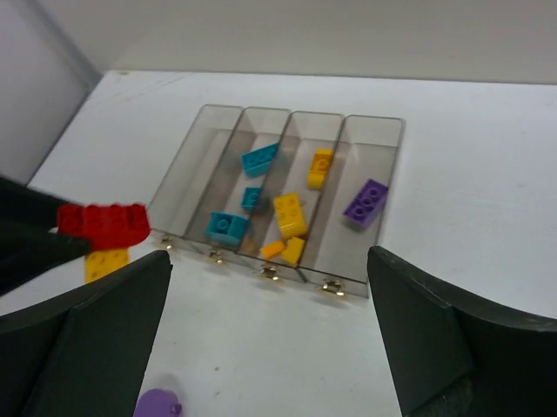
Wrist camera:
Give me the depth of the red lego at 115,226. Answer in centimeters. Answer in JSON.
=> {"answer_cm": 26.2}
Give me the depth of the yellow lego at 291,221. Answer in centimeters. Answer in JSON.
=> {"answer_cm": 43.4}
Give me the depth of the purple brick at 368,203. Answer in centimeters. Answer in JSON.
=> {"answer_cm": 44.8}
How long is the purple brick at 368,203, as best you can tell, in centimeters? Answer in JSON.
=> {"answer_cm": 6.0}
